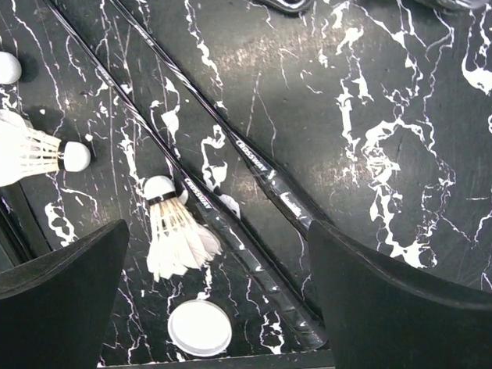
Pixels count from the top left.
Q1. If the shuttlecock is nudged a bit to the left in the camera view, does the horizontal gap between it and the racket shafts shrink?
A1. No

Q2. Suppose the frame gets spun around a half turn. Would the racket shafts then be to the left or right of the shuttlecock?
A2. Left

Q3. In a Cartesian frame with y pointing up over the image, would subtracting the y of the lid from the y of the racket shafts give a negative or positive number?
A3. Positive

